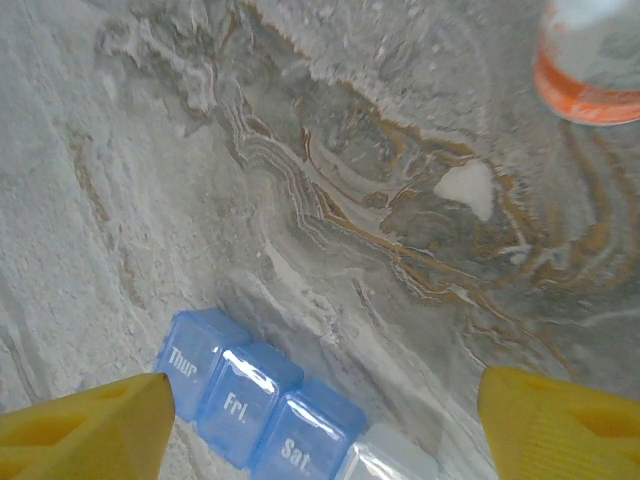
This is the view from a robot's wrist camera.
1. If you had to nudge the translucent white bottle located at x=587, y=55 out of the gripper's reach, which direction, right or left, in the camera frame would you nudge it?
right
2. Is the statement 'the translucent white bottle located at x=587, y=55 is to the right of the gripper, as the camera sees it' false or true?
true
